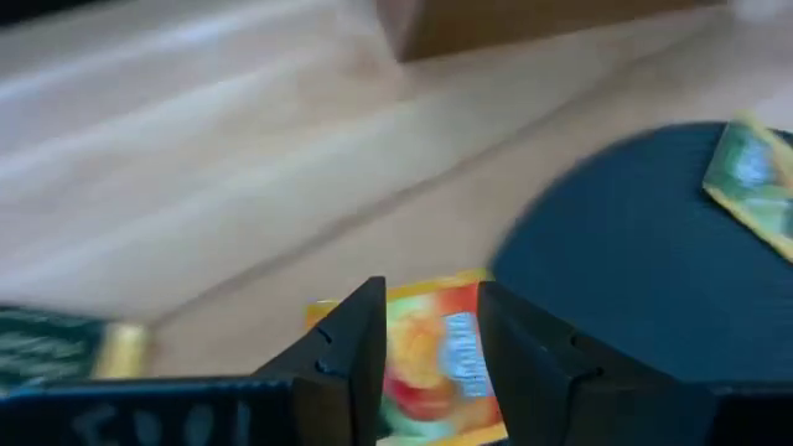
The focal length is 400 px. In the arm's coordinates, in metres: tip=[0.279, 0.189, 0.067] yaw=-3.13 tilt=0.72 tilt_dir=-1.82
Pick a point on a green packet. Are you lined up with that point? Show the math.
Green packet: pixel (50, 347)
Spot straight below the gripper: (394, 320)
Gap right in the picture: about -0.117 m
Gap up in the picture: about -0.013 m
Picture right, in the arm's axes = (cos(yaw), sin(yaw)) = (cos(-3.13), sin(-3.13)) = (-1.000, -0.012)
Picture up, in the arm's axes = (-sin(yaw), cos(yaw)) = (0.012, -1.000)
Move = gap right * picture right + gap up * picture up = -0.117 * (-1.000, -0.012) + (-0.013) * (0.012, -1.000) = (0.117, 0.014) m
Goal = tip + move = (0.279, 0.189) + (0.117, 0.014) = (0.396, 0.203) m
Length of the move = sqrt(0.117^2 + 0.014^2) = 0.118 m
Lined up (within 0.02 m)? 0.118 >= 0.02, so no
